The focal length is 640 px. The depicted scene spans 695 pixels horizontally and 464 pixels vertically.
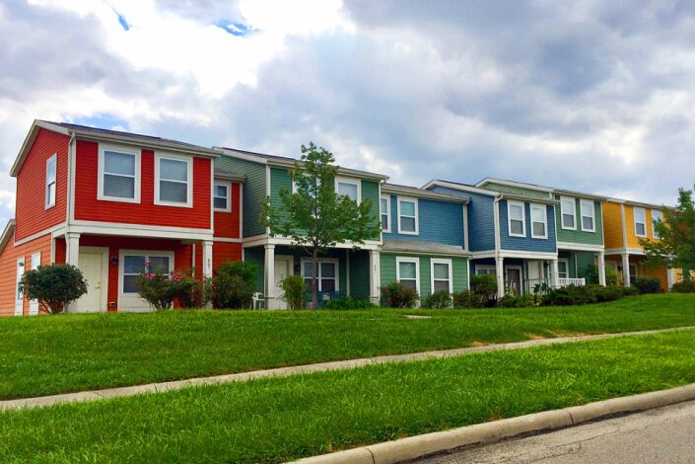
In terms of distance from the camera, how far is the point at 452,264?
27.4 m

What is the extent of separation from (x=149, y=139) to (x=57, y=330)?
946 cm

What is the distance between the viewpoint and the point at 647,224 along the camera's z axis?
125 feet

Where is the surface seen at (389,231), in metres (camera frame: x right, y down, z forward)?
(1.85, -0.02, 27.92)

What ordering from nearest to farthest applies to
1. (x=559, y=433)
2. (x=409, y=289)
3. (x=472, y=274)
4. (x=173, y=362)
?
(x=559, y=433), (x=173, y=362), (x=409, y=289), (x=472, y=274)

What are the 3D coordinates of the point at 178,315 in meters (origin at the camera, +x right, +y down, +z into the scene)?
(-3.64, 1.80, 13.89)

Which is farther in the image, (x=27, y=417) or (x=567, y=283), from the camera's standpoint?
(x=567, y=283)

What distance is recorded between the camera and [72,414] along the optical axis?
6.83 metres

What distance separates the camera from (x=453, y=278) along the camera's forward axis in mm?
27365

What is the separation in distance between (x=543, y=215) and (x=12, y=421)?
92.5 feet

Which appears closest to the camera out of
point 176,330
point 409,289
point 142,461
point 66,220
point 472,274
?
point 142,461

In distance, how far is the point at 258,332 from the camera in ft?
41.1

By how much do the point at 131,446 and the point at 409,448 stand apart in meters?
2.43

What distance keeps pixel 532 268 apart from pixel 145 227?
2115cm

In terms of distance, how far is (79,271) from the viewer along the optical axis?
54.9 feet

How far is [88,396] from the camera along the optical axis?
26.9 ft

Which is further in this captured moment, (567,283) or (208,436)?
(567,283)

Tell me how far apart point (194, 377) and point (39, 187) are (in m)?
14.7

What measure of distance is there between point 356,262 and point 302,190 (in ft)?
27.6

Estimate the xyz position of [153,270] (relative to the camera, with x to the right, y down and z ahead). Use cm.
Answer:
(-588, 115, 1947)

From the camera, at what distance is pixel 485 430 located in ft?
21.0

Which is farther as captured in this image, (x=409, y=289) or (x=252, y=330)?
(x=409, y=289)

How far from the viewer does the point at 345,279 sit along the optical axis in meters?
26.2
